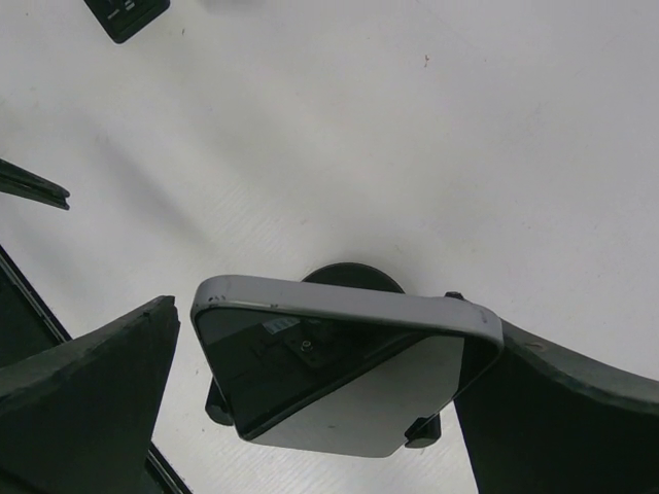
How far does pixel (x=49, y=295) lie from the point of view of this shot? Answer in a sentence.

Pixel (x=49, y=295) sits 40.5 cm from the camera.

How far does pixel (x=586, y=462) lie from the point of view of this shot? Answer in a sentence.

Pixel (x=586, y=462) sits 7.0 cm from the camera.

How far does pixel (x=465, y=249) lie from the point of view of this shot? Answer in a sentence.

Pixel (x=465, y=249) sits 37.8 cm from the camera.

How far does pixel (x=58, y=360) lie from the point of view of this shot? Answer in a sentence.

Pixel (x=58, y=360) sits 9.0 cm from the camera.

